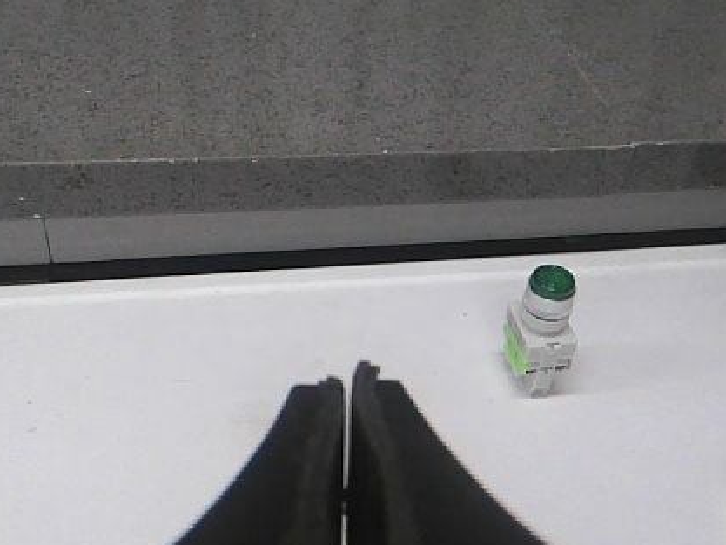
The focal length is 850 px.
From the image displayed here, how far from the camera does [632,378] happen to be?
1.728ft

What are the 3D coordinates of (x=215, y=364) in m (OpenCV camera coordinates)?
(-0.088, 0.055, 0.510)

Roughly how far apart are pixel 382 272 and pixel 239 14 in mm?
232

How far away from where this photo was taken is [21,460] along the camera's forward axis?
45.1 cm

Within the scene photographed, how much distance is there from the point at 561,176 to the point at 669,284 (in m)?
0.114

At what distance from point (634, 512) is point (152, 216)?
1.073 ft

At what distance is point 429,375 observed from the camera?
20.40 inches

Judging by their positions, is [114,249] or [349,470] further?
[114,249]

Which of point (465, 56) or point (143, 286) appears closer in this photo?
point (143, 286)

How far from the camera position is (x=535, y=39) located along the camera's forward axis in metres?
0.647

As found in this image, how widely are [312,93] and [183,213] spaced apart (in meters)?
0.119

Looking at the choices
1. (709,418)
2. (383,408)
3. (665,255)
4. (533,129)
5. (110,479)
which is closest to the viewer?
(383,408)

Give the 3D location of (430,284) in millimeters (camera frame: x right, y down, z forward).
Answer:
(46, 8, 578)

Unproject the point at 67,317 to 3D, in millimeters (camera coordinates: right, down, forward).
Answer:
(-183, 28, 528)

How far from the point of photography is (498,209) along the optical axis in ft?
1.889

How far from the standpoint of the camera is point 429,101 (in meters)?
0.567

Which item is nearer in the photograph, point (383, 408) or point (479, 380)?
point (383, 408)

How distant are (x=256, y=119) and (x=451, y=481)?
469 mm

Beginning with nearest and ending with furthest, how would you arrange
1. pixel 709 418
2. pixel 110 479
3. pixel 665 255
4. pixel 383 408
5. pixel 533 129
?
1. pixel 383 408
2. pixel 110 479
3. pixel 709 418
4. pixel 533 129
5. pixel 665 255

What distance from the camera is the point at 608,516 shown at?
0.454m

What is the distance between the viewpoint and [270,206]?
53.3 centimetres

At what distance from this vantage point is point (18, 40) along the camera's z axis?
0.590 metres

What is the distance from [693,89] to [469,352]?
252 millimetres
